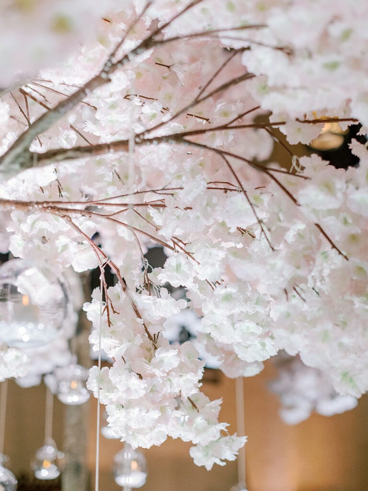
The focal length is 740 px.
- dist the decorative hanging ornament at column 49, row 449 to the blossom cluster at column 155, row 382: 96.3 centimetres
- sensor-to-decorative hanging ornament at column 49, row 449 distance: 192.5 centimetres
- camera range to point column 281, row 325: 97.5 centimetres
